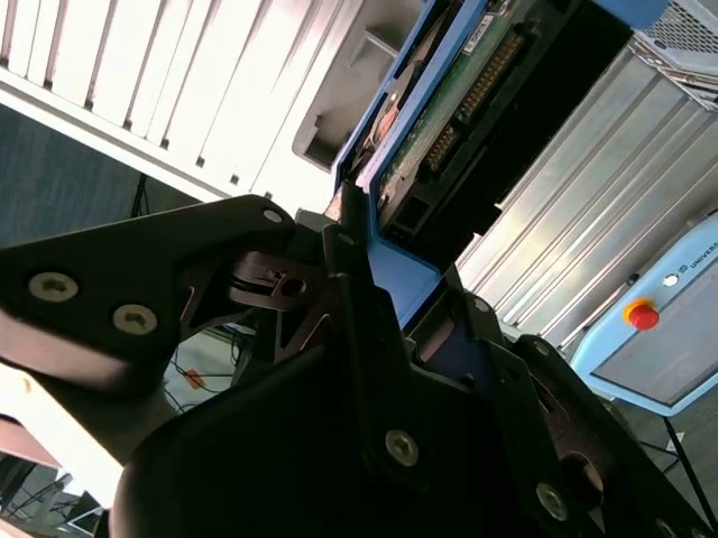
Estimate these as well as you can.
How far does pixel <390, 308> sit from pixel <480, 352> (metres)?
roughly 0.025 metres

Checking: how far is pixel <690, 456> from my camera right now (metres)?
It's roughly 1.963 metres from the lens.

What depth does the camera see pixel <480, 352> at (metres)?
The camera is 0.102 metres from pixel <480, 352>.

